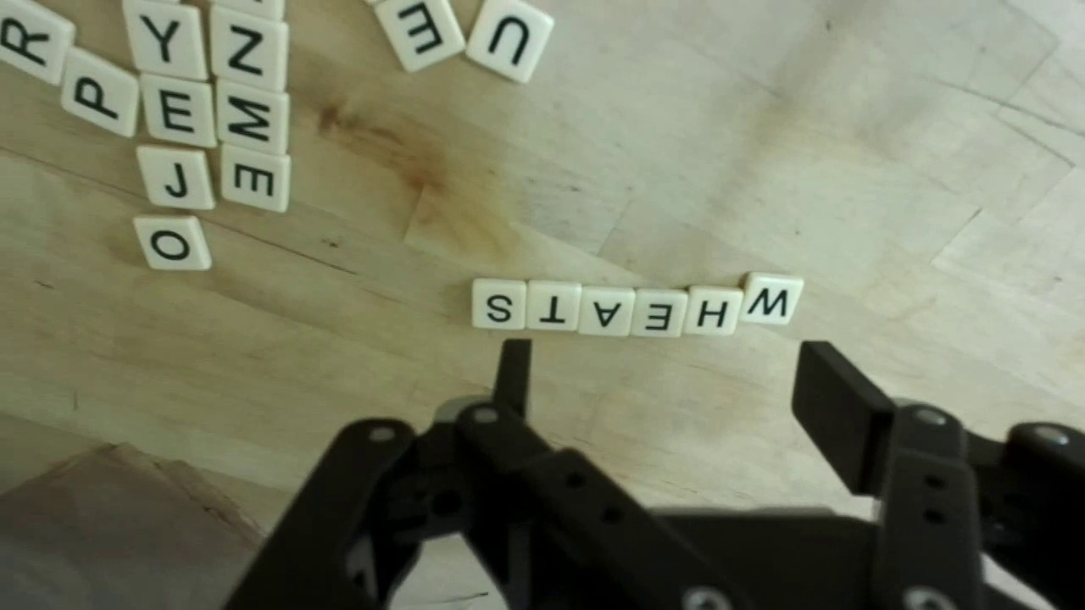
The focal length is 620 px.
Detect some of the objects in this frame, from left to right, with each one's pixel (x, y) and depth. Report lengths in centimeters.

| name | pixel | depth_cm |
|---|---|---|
| white letter tile | [36, 40] | 16.5 |
| white letter tile | [96, 91] | 17.2 |
| white letter tile | [165, 39] | 16.5 |
| white letter tile | [167, 242] | 19.9 |
| white letter tile | [176, 110] | 17.6 |
| white letter tile | [177, 178] | 18.7 |
| white letter tile | [247, 177] | 18.8 |
| white letter tile | [249, 118] | 17.7 |
| white letter tile | [250, 50] | 16.7 |
| white letter tile | [497, 304] | 21.7 |
| white letter tile | [509, 38] | 16.7 |
| white letter tile | [551, 305] | 21.7 |
| white letter tile | [604, 311] | 21.9 |
| white letter tile | [659, 313] | 22.0 |
| white letter tile | [712, 311] | 22.0 |
| white letter tile | [769, 299] | 21.7 |

